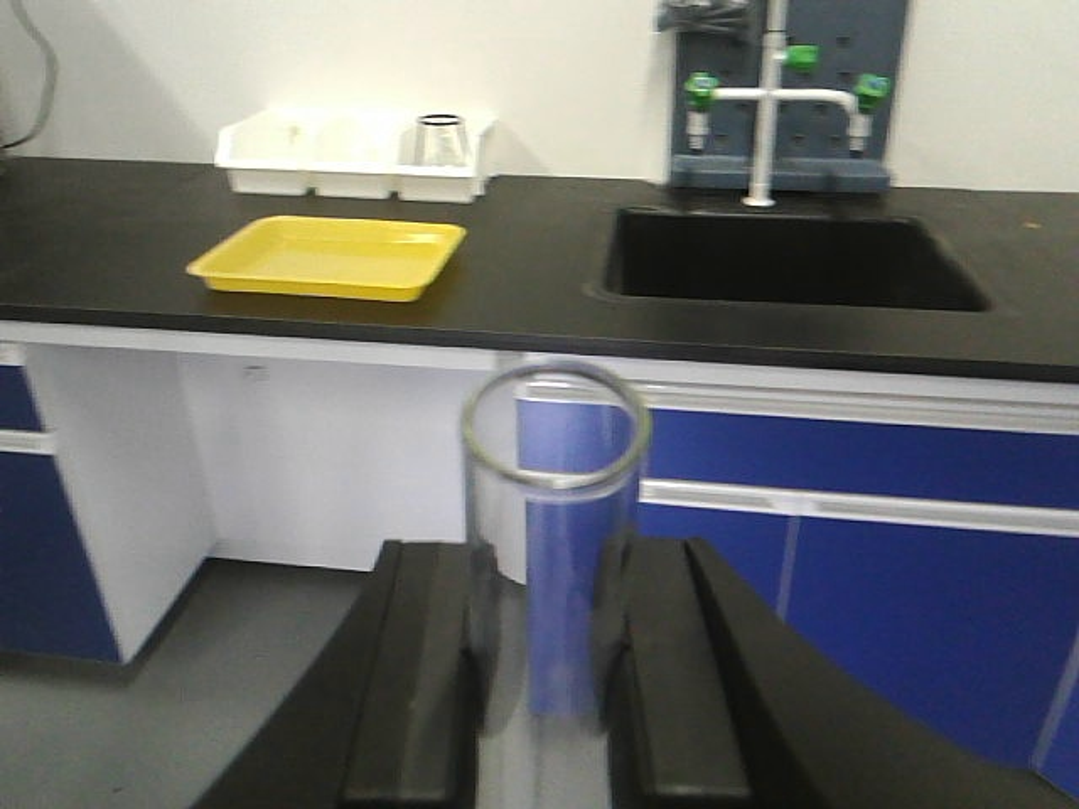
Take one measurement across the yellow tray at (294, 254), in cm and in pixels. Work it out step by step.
True size ~ 33.2 cm
Opposite edges: (211, 249), (444, 264)
Size in pixels = sqrt((444 - 211)**2 + (264 - 249)**2) = 233 px
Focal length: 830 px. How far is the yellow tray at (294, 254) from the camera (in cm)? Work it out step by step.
Depth = focal length * true size / size in pixels = 830 * 33.2 / 233 = 118.3 cm
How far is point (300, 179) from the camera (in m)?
1.506
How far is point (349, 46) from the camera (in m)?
1.593
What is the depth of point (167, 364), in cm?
148.0
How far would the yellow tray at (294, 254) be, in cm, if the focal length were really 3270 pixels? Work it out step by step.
Depth = focal length * true size / size in pixels = 3270 * 33.2 / 233 = 465.9 cm
